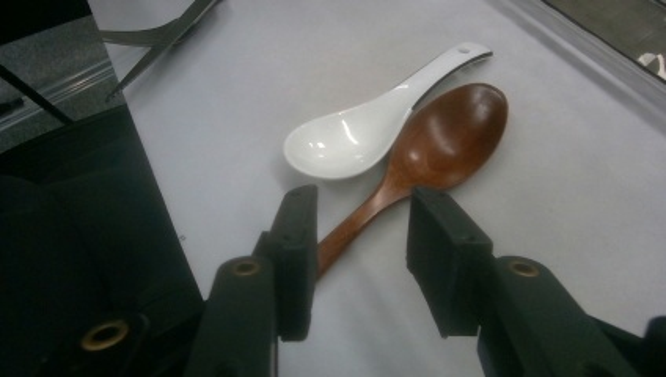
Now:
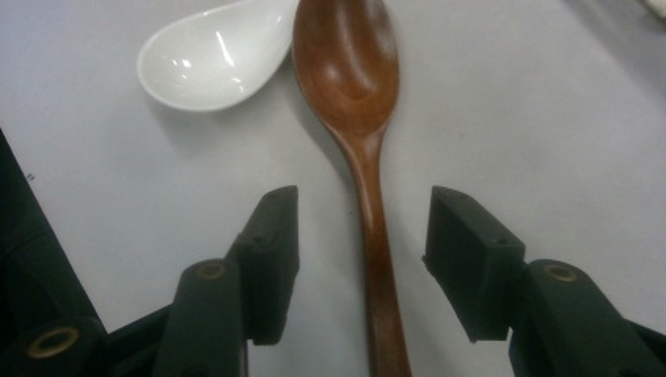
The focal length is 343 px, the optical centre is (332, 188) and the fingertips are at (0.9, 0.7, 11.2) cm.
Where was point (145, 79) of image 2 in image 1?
[289, 154]
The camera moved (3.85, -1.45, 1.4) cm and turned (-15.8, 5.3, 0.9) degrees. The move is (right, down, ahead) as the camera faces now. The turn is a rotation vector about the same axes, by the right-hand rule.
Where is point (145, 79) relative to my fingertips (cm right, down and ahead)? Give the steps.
In image 1: (289, 154)
Lens distortion: small
With the camera's turn undone = (289, 154) rotated by (15.8, -5.3, -0.9) degrees = (251, 53)
Shift in x = 251 − 145 = 106 px
Pixels from centre = 251 − 332 = -81 px
Depth = (focal length × move right − pixels from centre × move ahead) / shift = (343 × 3.85 − (-81) × 1.4) / 106 = (1320.55 − (-113.4)) / 106 = 1433.95 / 106 = 13.5 cm
Right of the camera = (x − centre x) × depth / focal length = (145 − 332) × 13.5 / 343 = -7.4 cm
Down from the camera = (y − centre y) × depth / focal length = (79 − 188) × 13.5 / 343 = -4.3 cm
Offset = (right, down, depth) − fingertips = (-7.4, -4.3, 13.5) − (0.9, 0.7, 11.2) = (-8.3, -5.0, 2.3) cm
Between the fingers? no
